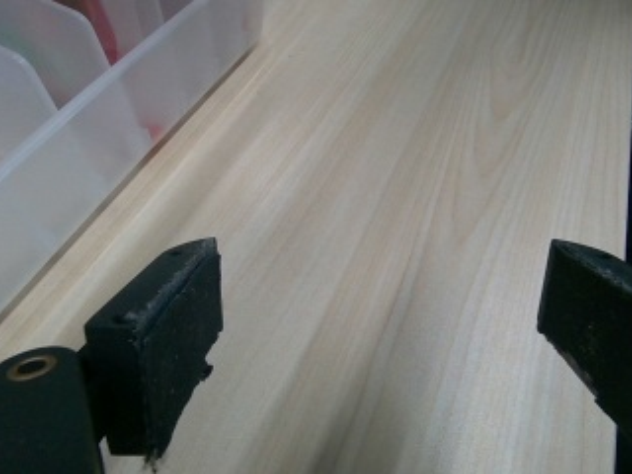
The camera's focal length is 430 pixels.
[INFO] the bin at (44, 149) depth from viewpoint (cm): 12
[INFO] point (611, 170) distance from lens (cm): 20
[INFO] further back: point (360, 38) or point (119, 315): point (360, 38)
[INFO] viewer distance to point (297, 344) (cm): 15
